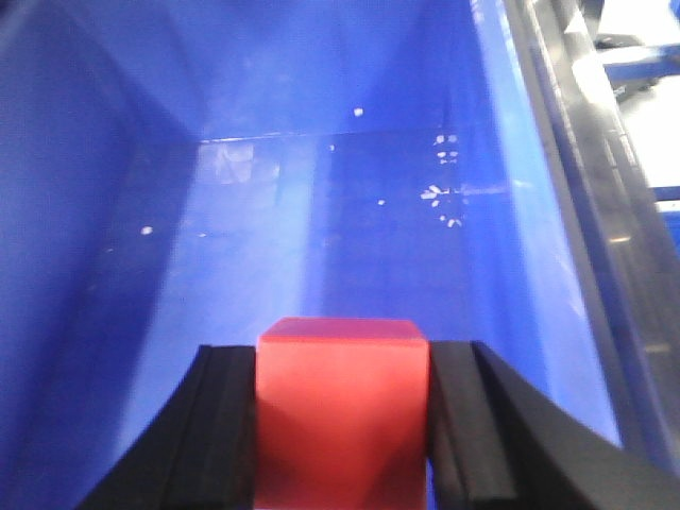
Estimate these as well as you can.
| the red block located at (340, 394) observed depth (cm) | 9.9 |
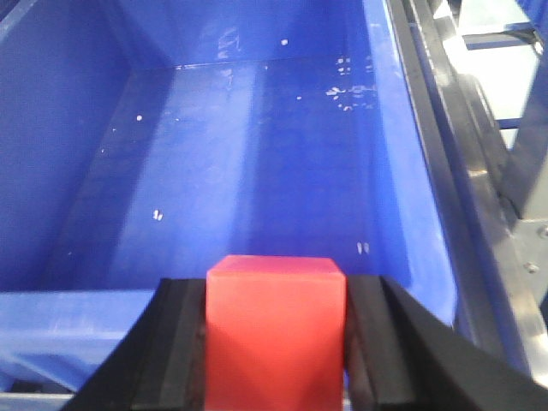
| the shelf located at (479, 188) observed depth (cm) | 38.9 |
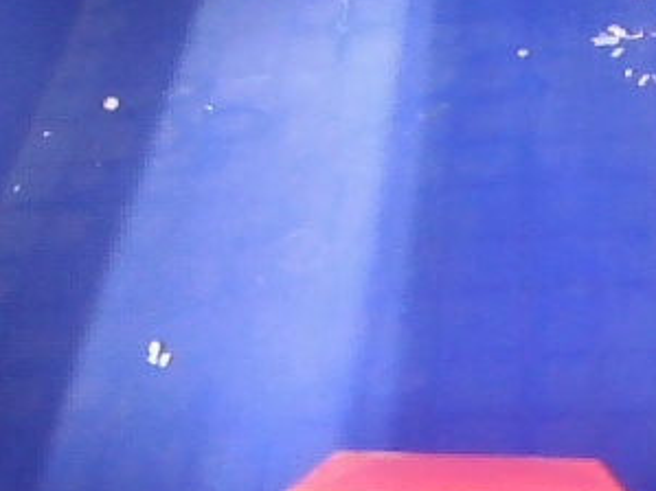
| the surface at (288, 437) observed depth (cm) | 41.1 |
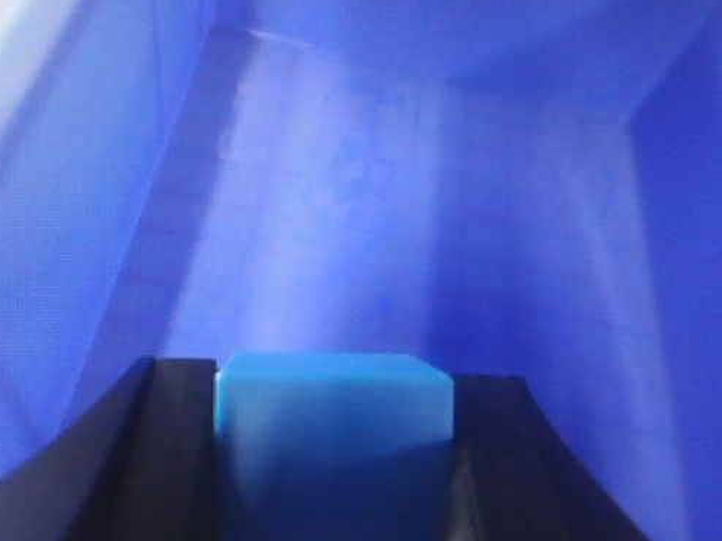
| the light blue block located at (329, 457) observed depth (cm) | 9.8 |
